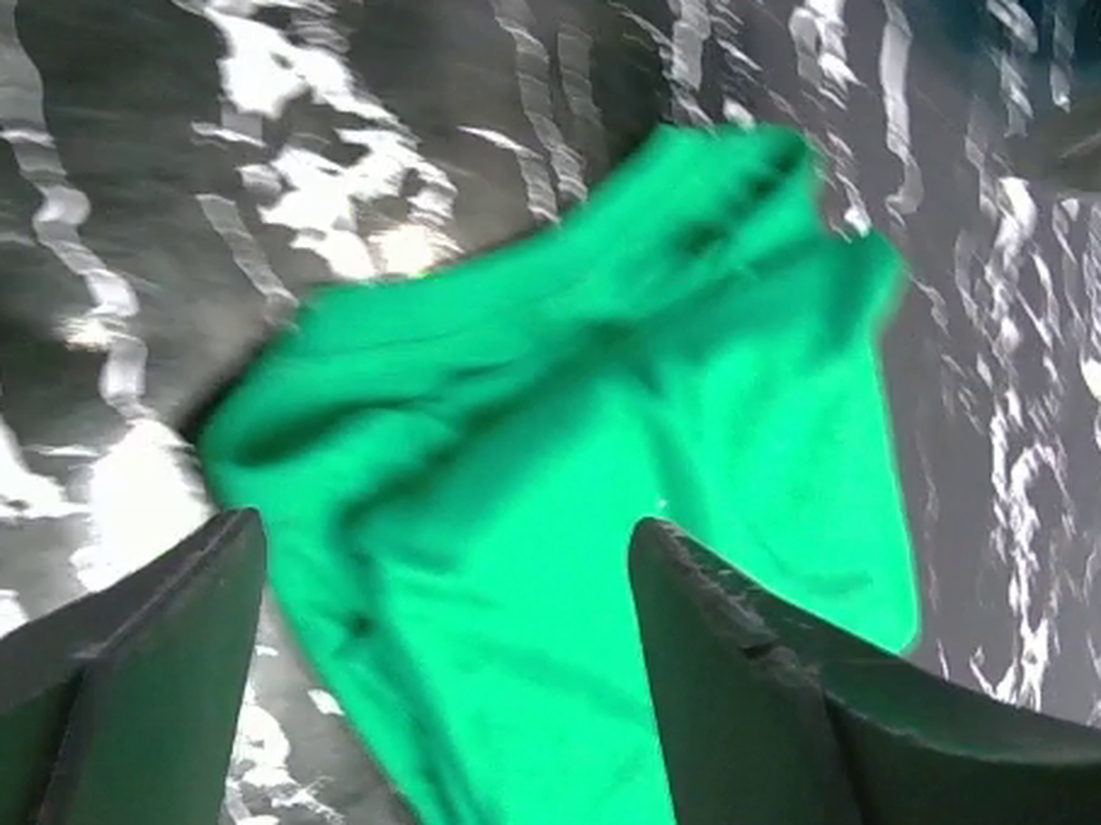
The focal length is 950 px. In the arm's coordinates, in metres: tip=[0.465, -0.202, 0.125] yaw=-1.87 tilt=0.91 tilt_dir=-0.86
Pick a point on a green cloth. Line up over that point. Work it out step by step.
Green cloth: at (452, 445)
Spot straight below the gripper: (211, 453)
Offset right in the picture ≈ 0.066 m
Offset up in the picture ≈ -0.001 m
Picture right, in the arm's axes = (cos(yaw), sin(yaw)) = (cos(-1.87), sin(-1.87)) = (-0.295, -0.956)
Picture up, in the arm's axes = (-sin(yaw), cos(yaw)) = (0.956, -0.295)
Move = offset right × picture right + offset up × picture up = 0.066 × (-0.295, -0.956) + (-0.001) × (0.956, -0.295) = (-0.020, -0.063) m
New position = tip + move = (0.465, -0.202) + (-0.020, -0.063) = (0.445, -0.265) m
Length of the move = √((-0.020)² + (-0.063)²) = 0.066 m
Lined up before the move (within 0.02 m)? 0.066 ≥ 0.02, so no
